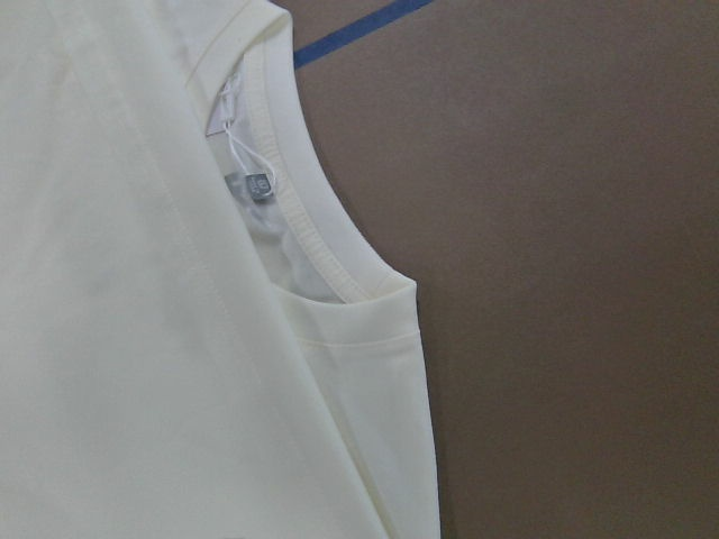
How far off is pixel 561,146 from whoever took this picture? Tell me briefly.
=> About 252 millimeters.
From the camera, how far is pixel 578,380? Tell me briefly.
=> About 235 millimeters from the camera.
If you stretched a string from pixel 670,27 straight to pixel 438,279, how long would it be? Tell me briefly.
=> Somewhere around 166 millimeters.
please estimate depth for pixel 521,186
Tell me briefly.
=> 252 millimeters, roughly.
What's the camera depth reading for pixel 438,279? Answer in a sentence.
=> It's 253 millimeters away.
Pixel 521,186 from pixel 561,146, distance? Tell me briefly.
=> About 27 millimeters, straight-line.
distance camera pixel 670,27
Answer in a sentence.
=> The camera is 250 millimeters from pixel 670,27.
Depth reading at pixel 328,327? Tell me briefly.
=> Around 254 millimeters.
